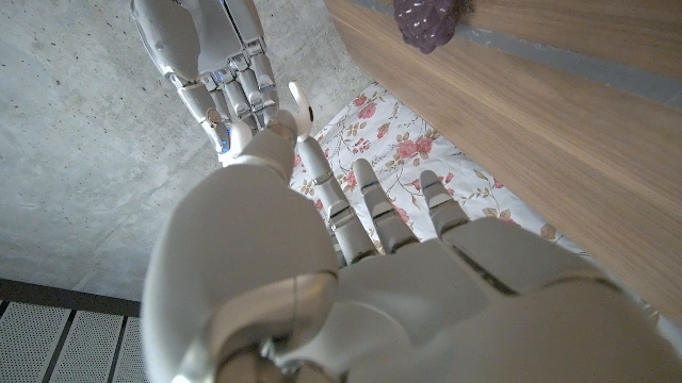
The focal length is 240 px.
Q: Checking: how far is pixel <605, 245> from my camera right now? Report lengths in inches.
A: Its depth is about 11.4 in.
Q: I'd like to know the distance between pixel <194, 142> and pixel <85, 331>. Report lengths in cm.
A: Best guess: 92.2 cm.
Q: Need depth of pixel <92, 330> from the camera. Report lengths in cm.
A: It's 104.2 cm away.
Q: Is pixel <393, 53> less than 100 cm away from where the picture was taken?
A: yes
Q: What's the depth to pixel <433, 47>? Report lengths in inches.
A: The camera is 10.6 in from pixel <433, 47>.
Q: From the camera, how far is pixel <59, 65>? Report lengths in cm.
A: It's about 63.0 cm away.
